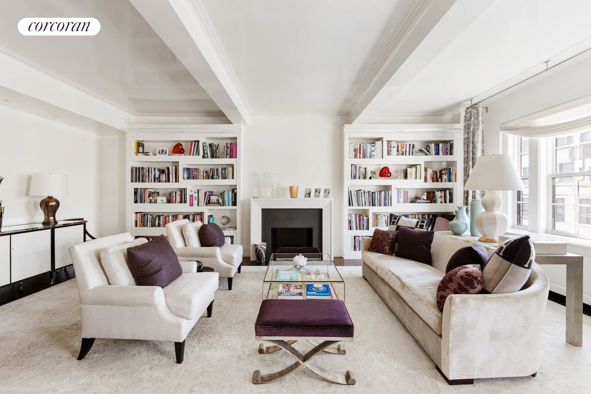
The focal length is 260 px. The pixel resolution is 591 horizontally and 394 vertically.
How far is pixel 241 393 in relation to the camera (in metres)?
1.55

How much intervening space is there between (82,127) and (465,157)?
657 centimetres

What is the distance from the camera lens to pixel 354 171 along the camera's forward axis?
4.79m

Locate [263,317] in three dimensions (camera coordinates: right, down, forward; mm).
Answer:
(-200, 762, 1649)

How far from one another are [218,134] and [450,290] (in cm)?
420

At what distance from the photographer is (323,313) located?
1702 millimetres

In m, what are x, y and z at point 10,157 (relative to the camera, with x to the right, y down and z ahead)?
(-3.79, -0.53, 3.47)

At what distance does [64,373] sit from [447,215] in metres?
5.33

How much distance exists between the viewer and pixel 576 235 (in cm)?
315

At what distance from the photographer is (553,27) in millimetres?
2340

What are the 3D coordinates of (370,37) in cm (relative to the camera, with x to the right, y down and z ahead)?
(71, -151, 248)

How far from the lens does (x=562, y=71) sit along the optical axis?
3.08 meters

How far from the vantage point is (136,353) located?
6.33 feet

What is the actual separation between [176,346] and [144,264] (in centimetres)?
63

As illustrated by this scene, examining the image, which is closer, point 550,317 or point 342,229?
point 550,317

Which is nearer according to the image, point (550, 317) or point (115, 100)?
point (550, 317)

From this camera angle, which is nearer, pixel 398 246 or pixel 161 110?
pixel 398 246

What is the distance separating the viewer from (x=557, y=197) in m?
3.39

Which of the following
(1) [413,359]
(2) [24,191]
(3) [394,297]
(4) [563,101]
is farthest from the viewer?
(2) [24,191]

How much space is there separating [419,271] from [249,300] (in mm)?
1805

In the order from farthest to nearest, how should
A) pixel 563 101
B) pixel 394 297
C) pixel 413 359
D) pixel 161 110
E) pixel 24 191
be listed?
pixel 161 110 → pixel 24 191 → pixel 563 101 → pixel 394 297 → pixel 413 359

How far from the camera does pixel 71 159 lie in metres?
4.37

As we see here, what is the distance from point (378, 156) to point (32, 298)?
204 inches
